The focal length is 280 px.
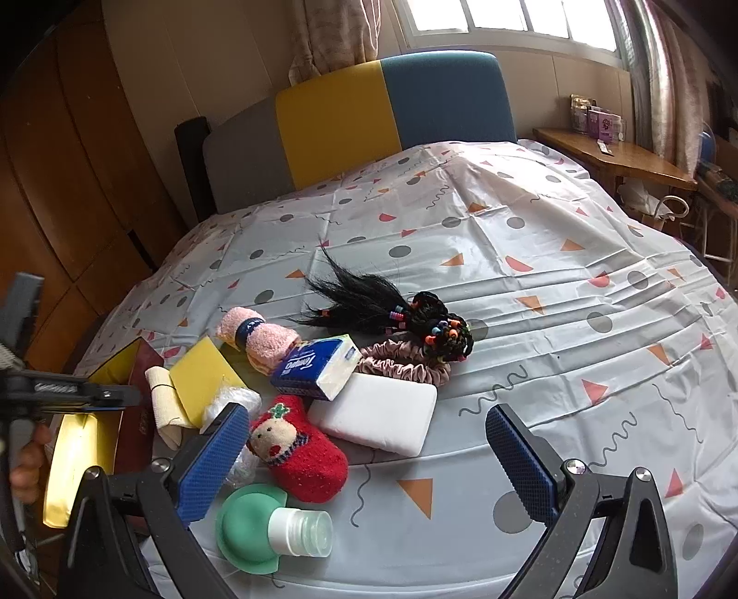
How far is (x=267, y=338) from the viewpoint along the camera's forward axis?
0.271m

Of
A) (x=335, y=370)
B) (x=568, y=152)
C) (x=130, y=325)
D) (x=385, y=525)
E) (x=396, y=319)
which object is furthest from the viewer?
(x=568, y=152)

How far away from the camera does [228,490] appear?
19.7cm

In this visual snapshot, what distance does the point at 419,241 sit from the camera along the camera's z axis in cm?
39.0

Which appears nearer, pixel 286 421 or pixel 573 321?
pixel 286 421

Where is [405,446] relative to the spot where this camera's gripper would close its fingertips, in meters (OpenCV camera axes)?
(0.026, 0.050, 0.054)

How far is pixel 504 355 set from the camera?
232mm

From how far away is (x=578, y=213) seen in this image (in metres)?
0.312

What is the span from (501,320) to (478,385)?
3.07 inches

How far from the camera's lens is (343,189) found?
0.663 meters

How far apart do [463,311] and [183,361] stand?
32.2 cm

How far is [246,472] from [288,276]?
29.0 cm

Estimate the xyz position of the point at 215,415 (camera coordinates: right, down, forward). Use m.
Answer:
(-0.131, 0.081, 0.211)

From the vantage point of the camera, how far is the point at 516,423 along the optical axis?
85 millimetres

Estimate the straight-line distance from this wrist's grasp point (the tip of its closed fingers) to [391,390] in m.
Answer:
0.091

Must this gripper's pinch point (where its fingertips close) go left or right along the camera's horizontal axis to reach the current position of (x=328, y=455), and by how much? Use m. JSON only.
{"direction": "left", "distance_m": 0.028}

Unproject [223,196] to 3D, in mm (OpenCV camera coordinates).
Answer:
(-567, -496, 938)

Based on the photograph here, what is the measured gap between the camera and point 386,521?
16.2 cm

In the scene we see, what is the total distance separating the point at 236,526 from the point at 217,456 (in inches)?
4.87

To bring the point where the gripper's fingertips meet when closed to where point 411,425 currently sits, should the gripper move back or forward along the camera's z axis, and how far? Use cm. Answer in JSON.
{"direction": "forward", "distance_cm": 6.2}

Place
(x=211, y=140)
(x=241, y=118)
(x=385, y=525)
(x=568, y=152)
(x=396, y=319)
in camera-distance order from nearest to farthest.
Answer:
1. (x=385, y=525)
2. (x=396, y=319)
3. (x=568, y=152)
4. (x=241, y=118)
5. (x=211, y=140)

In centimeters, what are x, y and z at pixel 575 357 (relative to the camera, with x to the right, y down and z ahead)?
(18.9, 3.2, 20.5)

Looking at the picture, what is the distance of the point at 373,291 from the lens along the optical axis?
277 mm

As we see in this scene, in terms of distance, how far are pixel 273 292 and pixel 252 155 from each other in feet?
2.494

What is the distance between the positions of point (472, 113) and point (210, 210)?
3.601 ft

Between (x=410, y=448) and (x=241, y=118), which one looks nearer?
(x=410, y=448)

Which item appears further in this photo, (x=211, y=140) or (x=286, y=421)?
(x=211, y=140)
